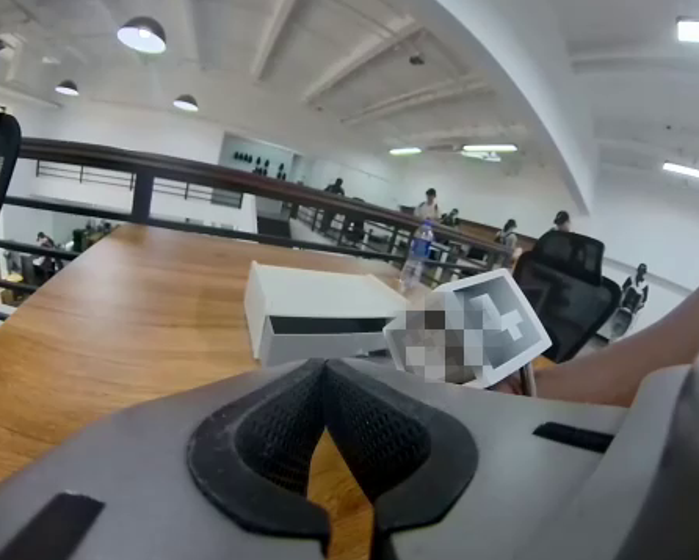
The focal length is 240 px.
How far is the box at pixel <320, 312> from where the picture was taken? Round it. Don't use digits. thirty-one centimetres
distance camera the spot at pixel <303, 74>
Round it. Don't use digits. three hundred eighty-five centimetres
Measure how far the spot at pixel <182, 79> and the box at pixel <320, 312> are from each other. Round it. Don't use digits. six hundred twenty-eight centimetres
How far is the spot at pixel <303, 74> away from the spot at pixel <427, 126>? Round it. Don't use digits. three hundred two centimetres
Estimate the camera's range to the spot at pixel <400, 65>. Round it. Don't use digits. two hundred ninety-two centimetres
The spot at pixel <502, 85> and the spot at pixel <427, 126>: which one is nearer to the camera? the spot at pixel <502, 85>
